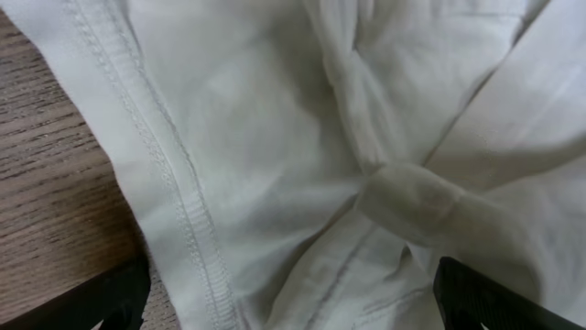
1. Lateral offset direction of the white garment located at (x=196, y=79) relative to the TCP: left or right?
left
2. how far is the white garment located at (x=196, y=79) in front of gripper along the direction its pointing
2 centimeters
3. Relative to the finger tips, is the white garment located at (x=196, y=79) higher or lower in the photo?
higher
